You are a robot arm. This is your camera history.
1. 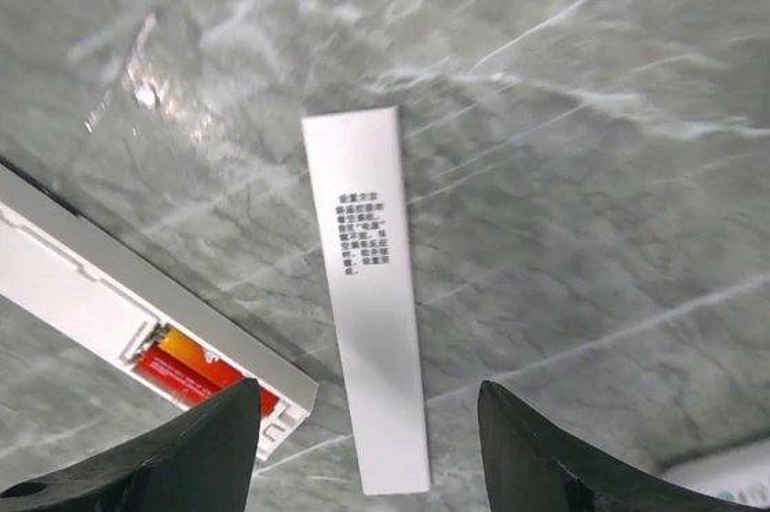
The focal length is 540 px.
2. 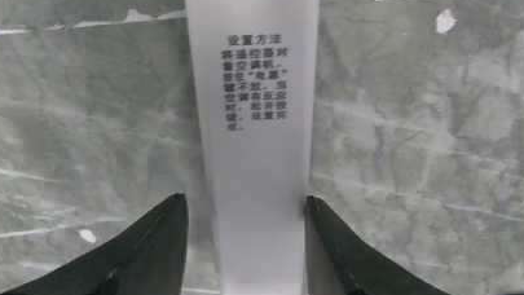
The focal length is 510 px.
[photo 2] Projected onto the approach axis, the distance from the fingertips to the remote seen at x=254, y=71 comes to 0.7 centimetres.
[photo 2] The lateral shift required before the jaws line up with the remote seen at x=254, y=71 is 0.4 centimetres right.
